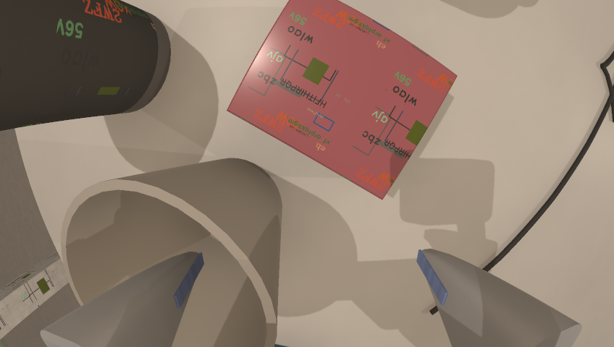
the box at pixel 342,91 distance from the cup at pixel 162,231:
11 cm
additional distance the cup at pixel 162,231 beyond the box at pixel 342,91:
2 cm
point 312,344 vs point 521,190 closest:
point 521,190
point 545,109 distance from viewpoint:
15 cm
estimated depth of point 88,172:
18 cm
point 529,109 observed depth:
15 cm
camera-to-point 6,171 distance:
117 cm
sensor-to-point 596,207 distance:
16 cm
